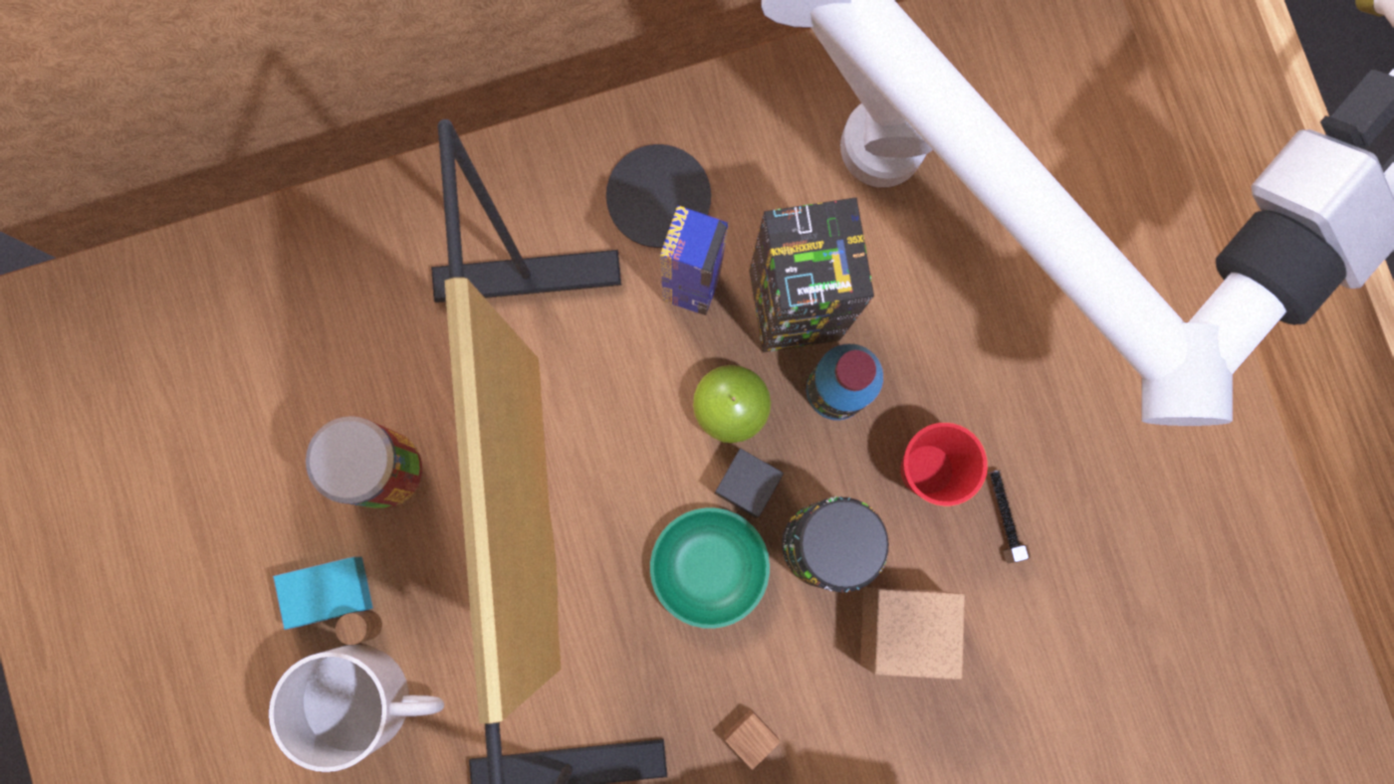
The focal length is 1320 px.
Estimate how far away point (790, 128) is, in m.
1.153
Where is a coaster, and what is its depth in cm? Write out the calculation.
Pixel: (655, 192)
Edge pixels: (614, 222), (698, 162)
Apparent span = √((698 − 614)² + (222 − 162)²) = 103 px
Real span ≈ 9.0 cm
Distance = focal length × real span ÷ apparent span = 1320 × 9.0 ÷ 103 = 115.3 cm
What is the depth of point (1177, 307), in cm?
113.9
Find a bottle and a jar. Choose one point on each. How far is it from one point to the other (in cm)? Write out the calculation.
Bottle: at (844, 381), depth ≈ 100.0 cm
Jar: at (835, 544), depth ≈ 96.8 cm
Difference in the image plane ≈ 12.1 cm
Depth difference = 100.0 − 96.8 = 3.2 cm
Straight-line distance = √(difference in the image plane² + depth difference²) = √(12.1² + 3.2²) = 12.5 cm
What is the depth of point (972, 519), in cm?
111.4
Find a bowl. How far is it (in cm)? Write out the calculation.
Pixel: (709, 568)
Edge pixels: (709, 508), (709, 628)
Apparent span = 628 − 508 = 120 px
Real span ≈ 9.8 cm
Distance = focal length × real span ÷ apparent span = 1320 × 9.8 ÷ 120 = 107.8 cm
